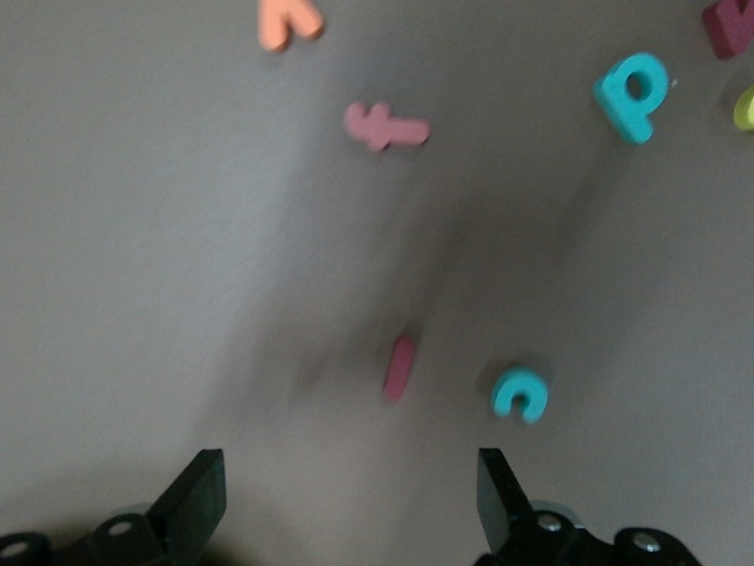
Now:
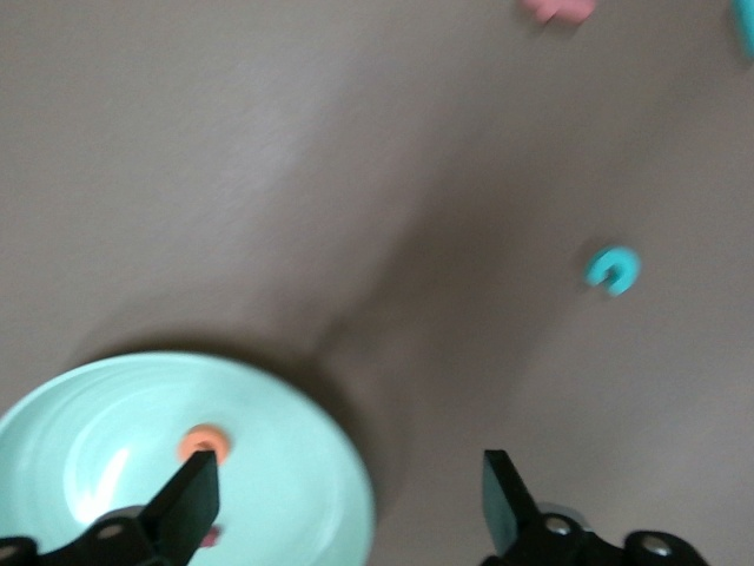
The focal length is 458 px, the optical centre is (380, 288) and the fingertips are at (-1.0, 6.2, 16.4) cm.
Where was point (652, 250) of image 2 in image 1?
[558, 376]
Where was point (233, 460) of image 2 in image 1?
out of view
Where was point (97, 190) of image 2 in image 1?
out of view
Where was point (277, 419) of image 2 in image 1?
out of view
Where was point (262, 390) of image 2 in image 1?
out of view
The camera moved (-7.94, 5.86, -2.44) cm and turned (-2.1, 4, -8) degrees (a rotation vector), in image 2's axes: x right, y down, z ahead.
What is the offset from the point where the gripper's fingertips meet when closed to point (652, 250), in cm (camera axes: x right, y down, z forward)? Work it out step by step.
Match in image 1: (558, 376)
Lens distortion: small
Corrected for the turn = (558, 376) rotated by (2.1, -4, 8) degrees = (509, 378)
Disparity in x = 509 − 652 = -143 px
Pixels from centre = 509 − 380 = 129 px
Depth = (focal length × move right − pixels from centre × move ahead) ÷ disparity = (458 × (-7.94) − 129 × (-2.44)) ÷ (-143) = (-3636.52 − (-314.76)) ÷ (-143) = -3321.76 ÷ (-143) = 23.2 cm
Right of the camera = (x − centre x) × depth ÷ focal length = (652 − 380) × 23.2 ÷ 458 = 13.8 cm
Down from the camera = (y − centre y) × depth ÷ focal length = (250 − 288) × 23.2 ÷ 458 = -1.9 cm
From the fingertips = (right, down, depth) − fingertips = (13.8, -1.9, 23.2) − (-1.0, 6.2, 16.4) = (14.8, -8.1, 6.8) cm
Between the fingers? no
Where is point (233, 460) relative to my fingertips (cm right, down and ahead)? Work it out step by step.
Match in image 1: out of view, so can't triangulate
Depth ≈ 24.5 cm
Right of the camera = (x − centre x) × depth ÷ focal length = (233 − 380) × 24.5 ÷ 458 = -7.9 cm
Down from the camera = (y − centre y) × depth ÷ focal length = (460 − 288) × 24.5 ÷ 458 = 9.2 cm
From the fingertips = (right, down, depth) − fingertips = (-7.9, 9.2, 24.5) − (-1.0, 6.2, 16.4) = (-6.9, 3.0, 8.1) cm
Between the fingers? no
